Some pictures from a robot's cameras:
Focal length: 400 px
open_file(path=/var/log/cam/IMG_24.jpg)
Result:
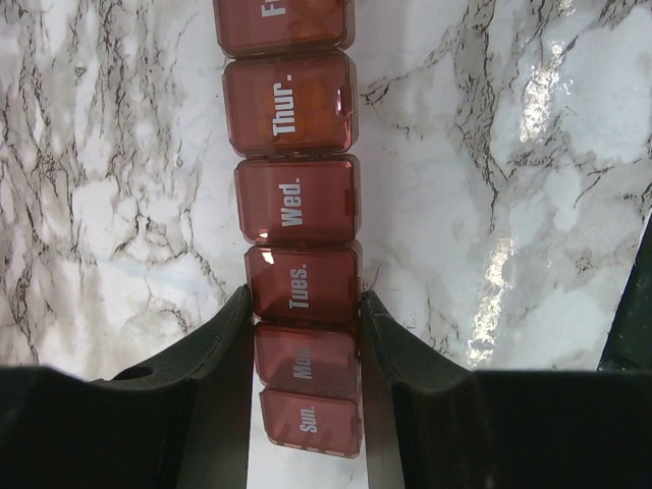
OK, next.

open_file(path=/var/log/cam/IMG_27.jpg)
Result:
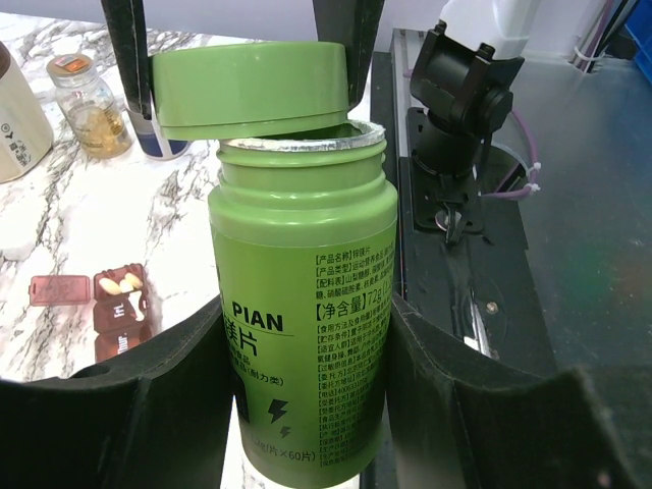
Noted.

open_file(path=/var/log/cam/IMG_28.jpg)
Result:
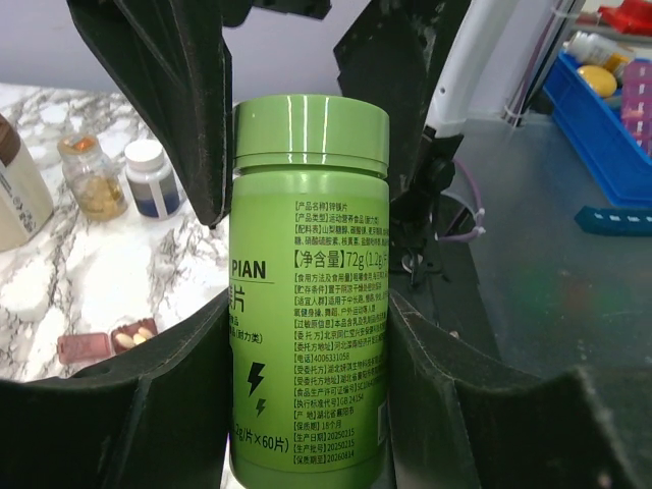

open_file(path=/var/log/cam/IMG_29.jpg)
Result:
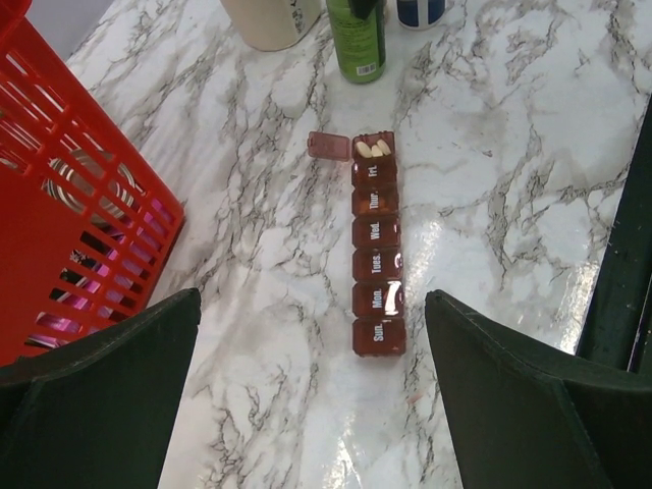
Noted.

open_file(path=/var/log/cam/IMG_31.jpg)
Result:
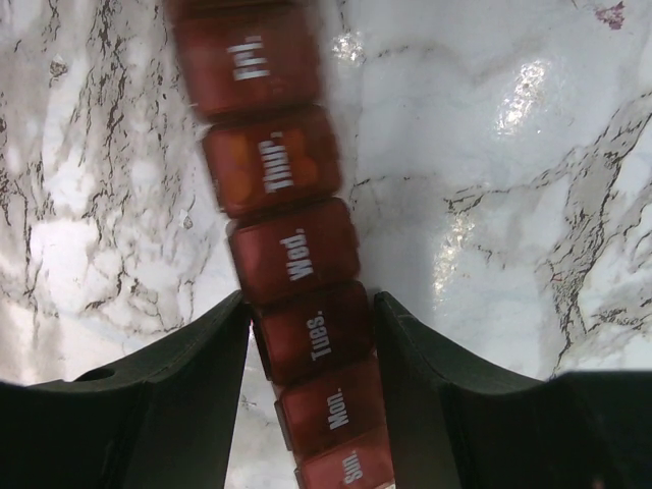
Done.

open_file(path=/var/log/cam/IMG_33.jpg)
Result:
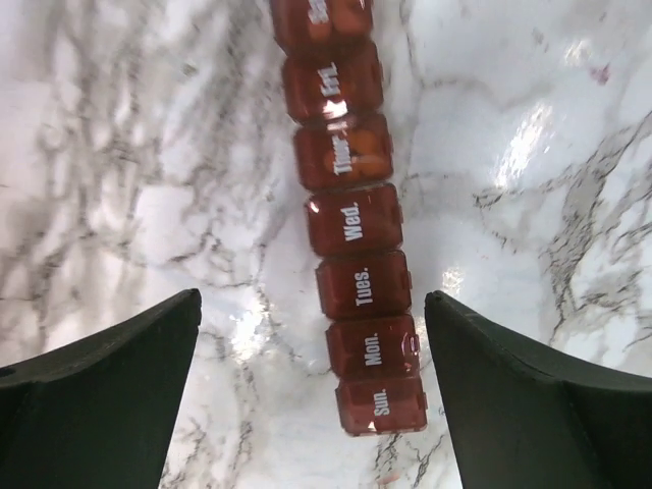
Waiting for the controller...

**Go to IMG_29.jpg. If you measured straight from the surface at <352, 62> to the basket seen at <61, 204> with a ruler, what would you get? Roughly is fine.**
29 centimetres.

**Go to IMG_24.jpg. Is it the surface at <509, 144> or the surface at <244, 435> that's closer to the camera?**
The surface at <244, 435>.

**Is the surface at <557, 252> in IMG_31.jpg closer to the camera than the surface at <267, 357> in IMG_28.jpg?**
No.

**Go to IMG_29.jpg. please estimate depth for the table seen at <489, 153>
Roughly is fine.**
36 centimetres.

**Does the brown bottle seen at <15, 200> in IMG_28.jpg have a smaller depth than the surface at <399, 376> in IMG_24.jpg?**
No.

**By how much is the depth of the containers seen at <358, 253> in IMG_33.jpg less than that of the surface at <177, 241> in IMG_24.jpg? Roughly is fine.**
4 centimetres.

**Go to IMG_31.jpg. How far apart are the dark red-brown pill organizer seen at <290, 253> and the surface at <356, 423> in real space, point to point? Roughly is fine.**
7 centimetres.

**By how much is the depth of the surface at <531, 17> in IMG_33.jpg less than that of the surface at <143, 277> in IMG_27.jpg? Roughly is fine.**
16 centimetres.

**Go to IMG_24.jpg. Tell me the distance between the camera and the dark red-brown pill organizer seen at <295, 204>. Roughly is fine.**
12 centimetres.

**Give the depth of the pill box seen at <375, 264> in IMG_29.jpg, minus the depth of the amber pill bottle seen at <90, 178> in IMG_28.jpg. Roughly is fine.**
-12 centimetres.

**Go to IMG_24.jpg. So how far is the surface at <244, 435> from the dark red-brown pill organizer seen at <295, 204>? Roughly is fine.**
7 centimetres.

